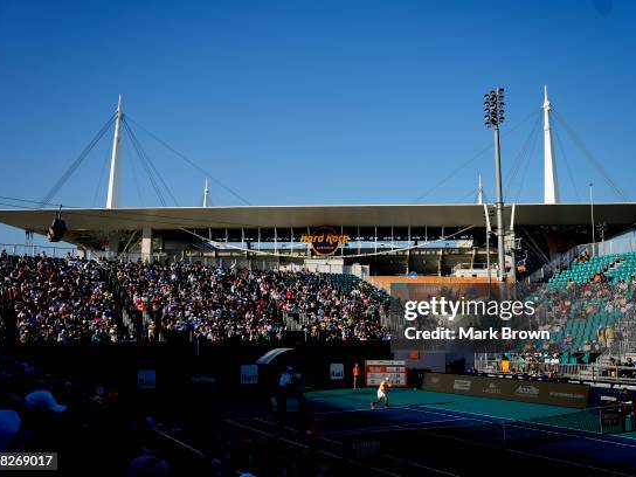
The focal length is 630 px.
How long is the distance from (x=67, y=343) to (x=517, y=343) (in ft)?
82.7

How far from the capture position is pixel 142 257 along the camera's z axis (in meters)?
50.4

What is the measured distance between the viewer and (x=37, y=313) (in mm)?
34639

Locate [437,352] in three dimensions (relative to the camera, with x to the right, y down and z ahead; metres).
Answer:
(7.45, 7.09, 39.16)

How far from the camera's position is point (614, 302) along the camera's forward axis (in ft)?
121

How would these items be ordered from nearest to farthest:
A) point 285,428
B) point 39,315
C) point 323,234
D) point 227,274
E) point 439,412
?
1. point 285,428
2. point 439,412
3. point 39,315
4. point 227,274
5. point 323,234

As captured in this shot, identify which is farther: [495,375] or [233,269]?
[233,269]

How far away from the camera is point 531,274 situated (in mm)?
57159

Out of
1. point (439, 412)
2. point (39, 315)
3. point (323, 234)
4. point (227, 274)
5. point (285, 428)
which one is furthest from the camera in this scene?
point (323, 234)

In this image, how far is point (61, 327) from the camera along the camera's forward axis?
3362 cm

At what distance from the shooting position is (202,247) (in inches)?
2489

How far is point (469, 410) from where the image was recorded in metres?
27.6

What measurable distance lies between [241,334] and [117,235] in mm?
25934

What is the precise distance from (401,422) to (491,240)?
40.3 ft

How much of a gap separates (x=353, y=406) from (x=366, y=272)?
29.4 metres

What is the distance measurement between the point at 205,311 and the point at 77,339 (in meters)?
10.4

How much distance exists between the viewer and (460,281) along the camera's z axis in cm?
5503

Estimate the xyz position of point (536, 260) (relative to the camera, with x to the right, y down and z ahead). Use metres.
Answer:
(20.57, 2.04, 59.27)

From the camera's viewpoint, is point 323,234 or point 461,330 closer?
point 461,330

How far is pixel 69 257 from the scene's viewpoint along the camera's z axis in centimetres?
4360

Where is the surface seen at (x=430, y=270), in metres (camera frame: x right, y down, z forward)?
(11.40, 3.25, 63.64)

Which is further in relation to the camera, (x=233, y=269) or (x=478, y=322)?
(x=233, y=269)

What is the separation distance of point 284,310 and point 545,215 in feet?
83.9
